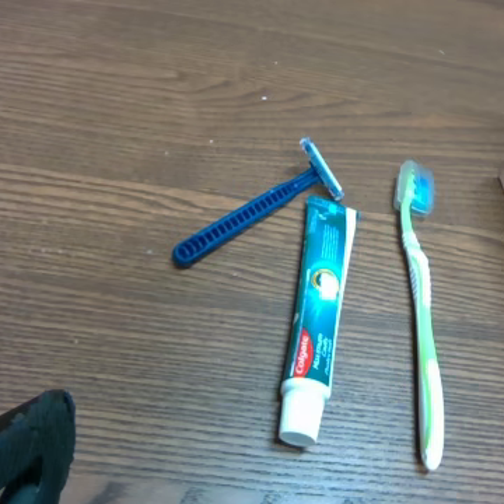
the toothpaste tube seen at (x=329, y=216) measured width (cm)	2
